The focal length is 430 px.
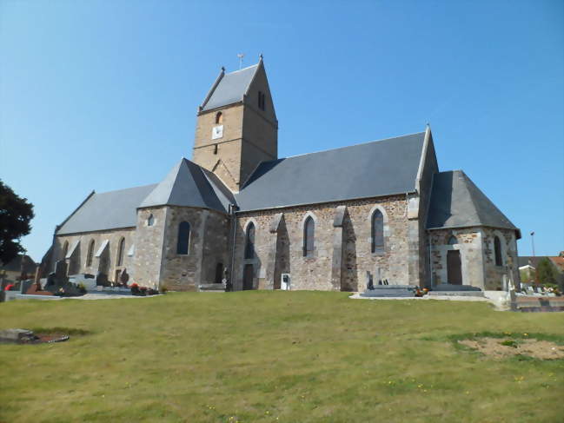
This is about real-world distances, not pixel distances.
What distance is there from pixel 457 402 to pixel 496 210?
22127 millimetres

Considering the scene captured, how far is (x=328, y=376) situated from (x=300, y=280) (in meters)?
18.7

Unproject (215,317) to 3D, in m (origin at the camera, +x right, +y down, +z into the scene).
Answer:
(-2.71, 4.34, 17.53)

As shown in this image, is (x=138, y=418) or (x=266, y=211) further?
(x=266, y=211)

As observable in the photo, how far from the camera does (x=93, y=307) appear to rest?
20.3 m

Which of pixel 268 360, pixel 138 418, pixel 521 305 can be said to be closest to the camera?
pixel 138 418

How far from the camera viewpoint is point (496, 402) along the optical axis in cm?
753

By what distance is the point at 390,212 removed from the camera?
26306 mm

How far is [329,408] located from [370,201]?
802 inches

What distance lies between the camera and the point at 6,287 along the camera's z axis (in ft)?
101

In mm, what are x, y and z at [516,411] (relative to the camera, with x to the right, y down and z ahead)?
(3883, 3308, 7079)

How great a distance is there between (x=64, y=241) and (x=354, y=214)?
29.7m

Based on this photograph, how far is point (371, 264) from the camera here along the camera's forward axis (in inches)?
1031

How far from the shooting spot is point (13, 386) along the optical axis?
30.7ft

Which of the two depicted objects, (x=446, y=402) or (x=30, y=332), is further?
(x=30, y=332)

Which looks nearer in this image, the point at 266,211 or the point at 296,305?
the point at 296,305

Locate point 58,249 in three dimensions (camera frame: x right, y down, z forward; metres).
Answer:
(-22.03, 3.77, 42.21)

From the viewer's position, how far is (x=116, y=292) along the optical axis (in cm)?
2626

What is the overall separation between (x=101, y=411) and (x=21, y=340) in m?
7.71

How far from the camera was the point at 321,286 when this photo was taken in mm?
27326

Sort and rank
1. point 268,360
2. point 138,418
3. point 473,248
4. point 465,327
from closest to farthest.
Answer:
1. point 138,418
2. point 268,360
3. point 465,327
4. point 473,248

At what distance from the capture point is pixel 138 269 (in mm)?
29728

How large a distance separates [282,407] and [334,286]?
18492 millimetres
